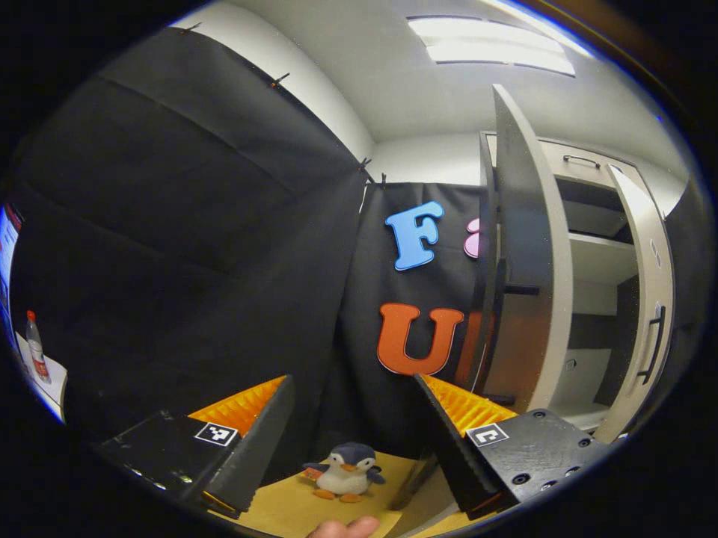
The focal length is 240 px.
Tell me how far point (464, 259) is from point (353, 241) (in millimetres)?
500

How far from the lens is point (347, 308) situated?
97.5 cm

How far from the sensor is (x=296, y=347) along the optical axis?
0.776 metres

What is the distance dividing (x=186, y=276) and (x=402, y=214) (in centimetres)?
89.3

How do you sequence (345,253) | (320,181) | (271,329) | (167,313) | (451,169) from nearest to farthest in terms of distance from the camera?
(167,313) → (271,329) → (320,181) → (345,253) → (451,169)

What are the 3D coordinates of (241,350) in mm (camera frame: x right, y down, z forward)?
(-337, 266, 589)

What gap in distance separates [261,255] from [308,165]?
42.2 cm

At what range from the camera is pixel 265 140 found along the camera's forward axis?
58.5cm

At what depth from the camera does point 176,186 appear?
39.7 centimetres

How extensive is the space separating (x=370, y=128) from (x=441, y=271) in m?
2.038

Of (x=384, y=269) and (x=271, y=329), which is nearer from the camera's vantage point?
(x=271, y=329)

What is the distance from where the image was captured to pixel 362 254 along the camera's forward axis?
1.048 metres

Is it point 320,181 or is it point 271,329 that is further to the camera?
point 320,181

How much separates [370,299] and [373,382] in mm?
387

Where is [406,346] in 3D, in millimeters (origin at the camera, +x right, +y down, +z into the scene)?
(182, 333, 854)

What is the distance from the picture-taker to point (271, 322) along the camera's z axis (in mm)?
686

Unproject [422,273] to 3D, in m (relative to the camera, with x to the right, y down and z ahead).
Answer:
(0.255, 0.021, 0.926)

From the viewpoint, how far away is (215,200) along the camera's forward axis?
508mm

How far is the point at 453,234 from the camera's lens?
3.136 ft

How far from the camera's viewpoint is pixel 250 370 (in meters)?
0.611

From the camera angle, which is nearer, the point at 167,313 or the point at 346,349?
the point at 167,313

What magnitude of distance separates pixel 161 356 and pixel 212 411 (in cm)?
54.3

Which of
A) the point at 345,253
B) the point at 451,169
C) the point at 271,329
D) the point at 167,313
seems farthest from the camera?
the point at 451,169
